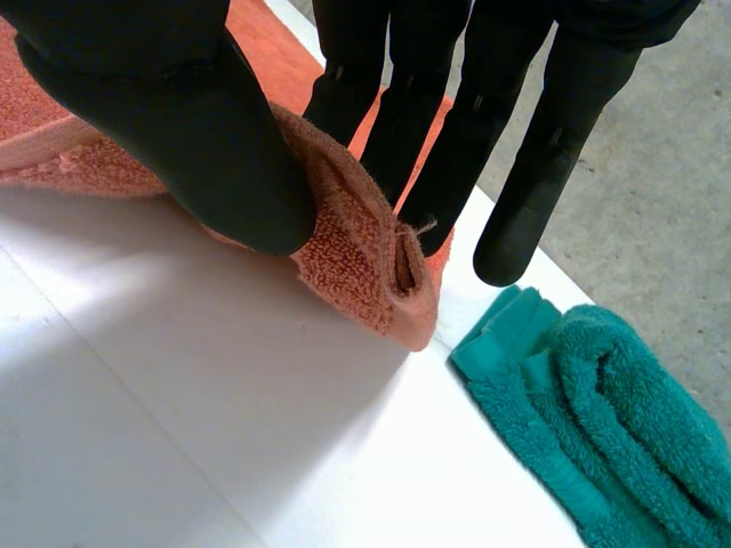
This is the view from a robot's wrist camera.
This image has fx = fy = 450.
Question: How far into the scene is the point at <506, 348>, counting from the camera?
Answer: About 0.249 meters

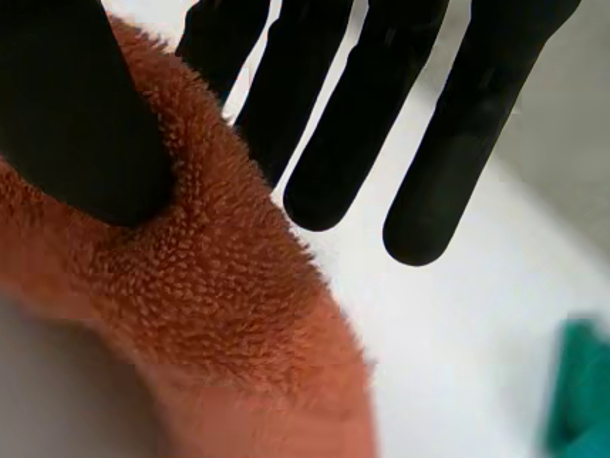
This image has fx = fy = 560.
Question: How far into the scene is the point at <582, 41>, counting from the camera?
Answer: About 0.564 meters

